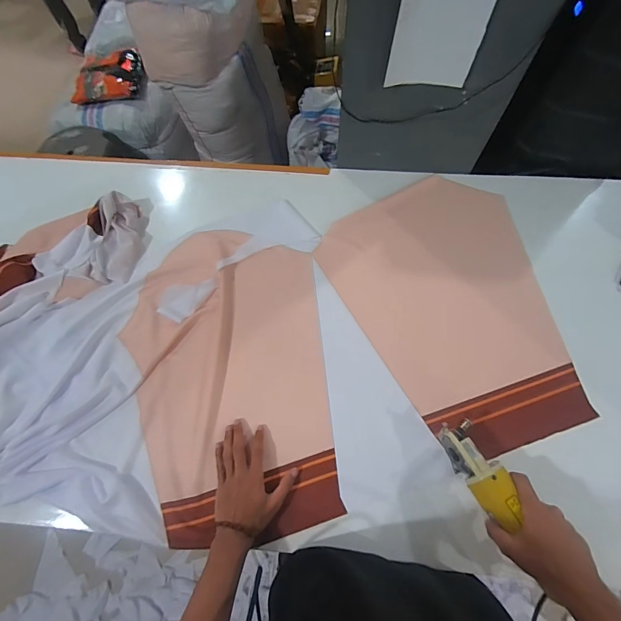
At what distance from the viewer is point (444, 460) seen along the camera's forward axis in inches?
22.56

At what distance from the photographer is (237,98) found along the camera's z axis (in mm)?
1267

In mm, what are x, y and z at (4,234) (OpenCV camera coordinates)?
(-920, -230, 1009)

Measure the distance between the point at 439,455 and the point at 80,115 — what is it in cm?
176.2

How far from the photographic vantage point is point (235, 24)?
44.85 inches

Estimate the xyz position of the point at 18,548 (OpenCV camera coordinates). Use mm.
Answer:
(-1072, 874, 1233)

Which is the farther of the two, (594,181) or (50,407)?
(594,181)

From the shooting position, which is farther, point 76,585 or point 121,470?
point 76,585

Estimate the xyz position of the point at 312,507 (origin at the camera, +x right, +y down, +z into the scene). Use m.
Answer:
(0.003, 0.326, 0.555)

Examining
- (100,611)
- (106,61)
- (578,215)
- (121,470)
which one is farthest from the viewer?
(106,61)

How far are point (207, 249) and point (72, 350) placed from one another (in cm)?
32.0

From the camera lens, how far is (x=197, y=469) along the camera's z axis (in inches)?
22.61

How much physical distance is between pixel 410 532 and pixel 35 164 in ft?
4.655

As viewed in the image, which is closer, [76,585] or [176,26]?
[176,26]

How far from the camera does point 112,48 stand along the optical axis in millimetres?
1415

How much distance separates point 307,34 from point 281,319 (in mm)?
1639

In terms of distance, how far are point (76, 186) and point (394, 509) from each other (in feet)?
4.483

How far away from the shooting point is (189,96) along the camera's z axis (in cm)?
120.6

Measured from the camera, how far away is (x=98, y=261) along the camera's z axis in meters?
0.700

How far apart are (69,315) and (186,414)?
30.5 cm

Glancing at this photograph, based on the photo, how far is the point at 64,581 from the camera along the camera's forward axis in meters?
1.163

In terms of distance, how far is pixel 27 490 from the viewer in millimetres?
554

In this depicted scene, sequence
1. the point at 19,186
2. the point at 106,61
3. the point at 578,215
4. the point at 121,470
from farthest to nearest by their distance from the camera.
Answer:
the point at 106,61, the point at 19,186, the point at 578,215, the point at 121,470
